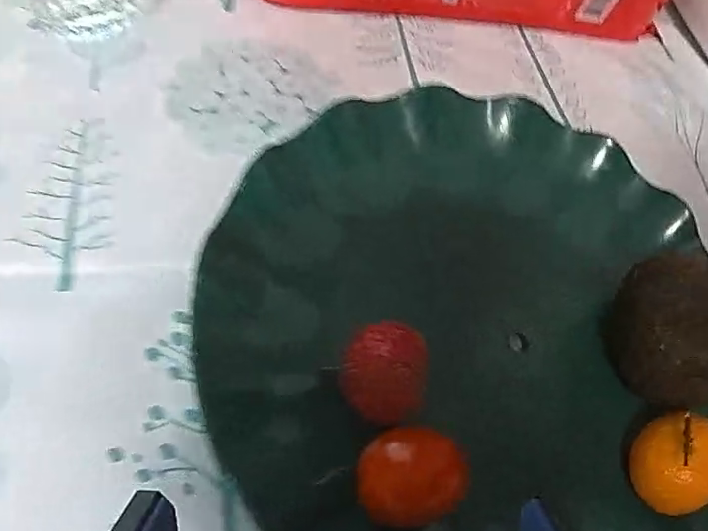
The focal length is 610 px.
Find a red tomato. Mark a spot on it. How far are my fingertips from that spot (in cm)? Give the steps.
Where the fingertips would meet: at (339, 506), depth ≈ 13.1 cm
Red tomato: at (410, 474), depth ≈ 18.5 cm
Ahead = object depth − fingertip depth = 18.5 − 13.1 = 5.4 cm
Right of the fingertips ≈ 2.2 cm
Down from the fingertips ≈ 0.5 cm
Total distance = √(ahead² + right² + down²) = √(5.4² + 2.2² + 0.5²) = 5.9 cm
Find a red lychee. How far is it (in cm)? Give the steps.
Location: (385, 370)
Edge pixels: (375, 424), (391, 321)
Size in pixels = √((391 − 375)² + (424 − 321)²) = 104 px
Real size ≈ 3.4 cm
Depth = focal length × real size / size in pixels = 610 × 3.4 / 104 = 19.9 cm
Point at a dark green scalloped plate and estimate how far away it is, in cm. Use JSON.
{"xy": [444, 231], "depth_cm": 25.2}
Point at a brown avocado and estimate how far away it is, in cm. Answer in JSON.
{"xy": [673, 330], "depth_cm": 19.8}
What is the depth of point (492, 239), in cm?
25.4
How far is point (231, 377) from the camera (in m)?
0.198
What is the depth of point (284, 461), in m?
0.193
